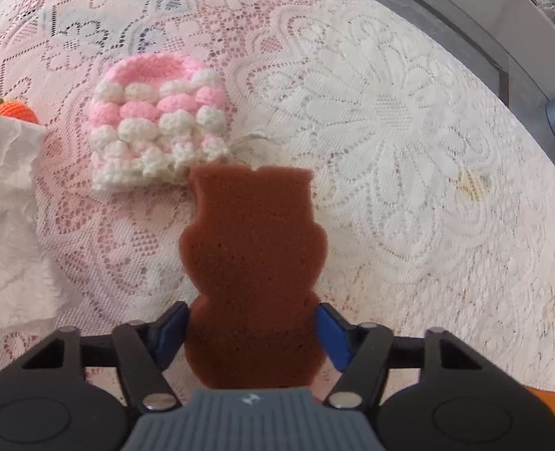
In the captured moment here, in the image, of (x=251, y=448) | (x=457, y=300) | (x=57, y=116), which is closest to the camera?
(x=251, y=448)

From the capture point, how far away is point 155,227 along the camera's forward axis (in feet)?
0.57

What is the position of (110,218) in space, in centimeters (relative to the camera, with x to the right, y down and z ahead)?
(-9.8, -0.5, 16.9)

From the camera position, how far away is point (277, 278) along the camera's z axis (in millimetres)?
141

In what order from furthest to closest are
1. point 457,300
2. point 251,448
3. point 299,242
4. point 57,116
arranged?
point 457,300, point 57,116, point 299,242, point 251,448

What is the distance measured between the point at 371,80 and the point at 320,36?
5.5cm

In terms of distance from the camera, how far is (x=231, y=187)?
0.14 metres

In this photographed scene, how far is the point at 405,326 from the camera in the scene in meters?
0.20

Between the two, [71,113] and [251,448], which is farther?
[71,113]

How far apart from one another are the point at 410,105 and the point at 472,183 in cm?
8.4

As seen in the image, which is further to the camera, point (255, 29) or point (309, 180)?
point (255, 29)

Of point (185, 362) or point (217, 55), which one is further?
point (217, 55)

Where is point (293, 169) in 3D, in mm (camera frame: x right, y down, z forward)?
(8, -27, 153)

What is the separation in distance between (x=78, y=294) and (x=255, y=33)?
0.22 meters

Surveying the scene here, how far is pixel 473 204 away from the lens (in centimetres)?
22.9

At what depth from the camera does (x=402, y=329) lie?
0.644ft

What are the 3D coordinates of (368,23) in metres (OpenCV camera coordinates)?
(0.089, -0.189, 0.244)

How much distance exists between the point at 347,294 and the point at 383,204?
2.61 inches

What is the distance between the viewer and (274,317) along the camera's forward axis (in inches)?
5.41

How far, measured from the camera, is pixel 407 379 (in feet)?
0.62

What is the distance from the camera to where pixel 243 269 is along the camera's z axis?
0.14 meters

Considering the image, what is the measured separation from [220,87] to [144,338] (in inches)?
5.56

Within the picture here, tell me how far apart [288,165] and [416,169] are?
10.1cm
